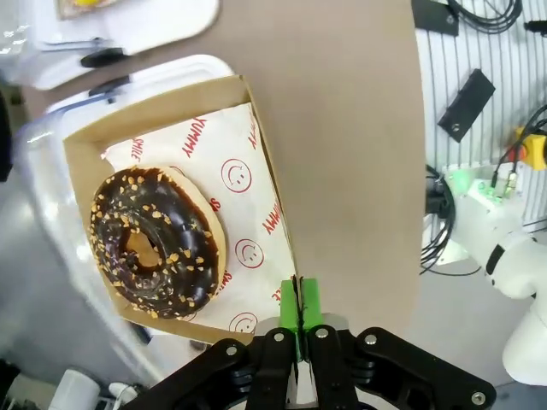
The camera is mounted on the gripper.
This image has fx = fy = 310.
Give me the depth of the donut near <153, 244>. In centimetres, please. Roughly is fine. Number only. 15
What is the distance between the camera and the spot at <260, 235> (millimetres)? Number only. 152
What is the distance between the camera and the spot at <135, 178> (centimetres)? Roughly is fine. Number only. 14
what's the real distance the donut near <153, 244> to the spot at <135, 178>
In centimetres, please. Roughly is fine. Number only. 4
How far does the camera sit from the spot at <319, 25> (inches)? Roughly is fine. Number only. 13
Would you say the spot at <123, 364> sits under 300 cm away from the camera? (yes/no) Yes.
